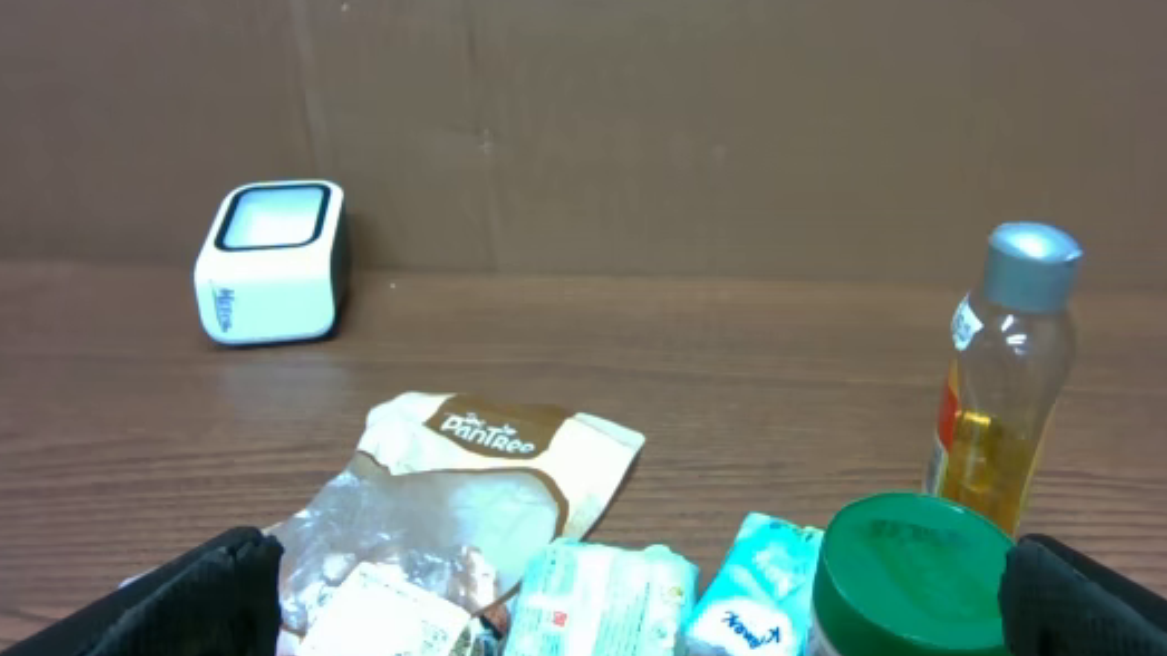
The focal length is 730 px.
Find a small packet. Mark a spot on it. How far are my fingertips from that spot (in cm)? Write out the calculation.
Where the fingertips would meet: pixel (654, 568), depth ≈ 9.5 cm
Small packet: pixel (605, 596), depth ≈ 28.1 cm
Ahead = object depth - fingertip depth = 28.1 - 9.5 = 18.6 cm
Right of the fingertips ≈ -1.9 cm
Down from the fingertips ≈ 8.0 cm
Straight-line distance = √(ahead² + right² + down²) = √(18.6² + (-1.9)² + 8.0²) = 20.3 cm
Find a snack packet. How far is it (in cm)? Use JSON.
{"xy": [476, 476], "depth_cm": 35.7}
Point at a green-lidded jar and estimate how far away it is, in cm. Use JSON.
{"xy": [909, 650], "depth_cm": 20.2}
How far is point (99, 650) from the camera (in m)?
0.065
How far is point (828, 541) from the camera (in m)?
0.233
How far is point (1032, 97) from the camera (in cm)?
55.4
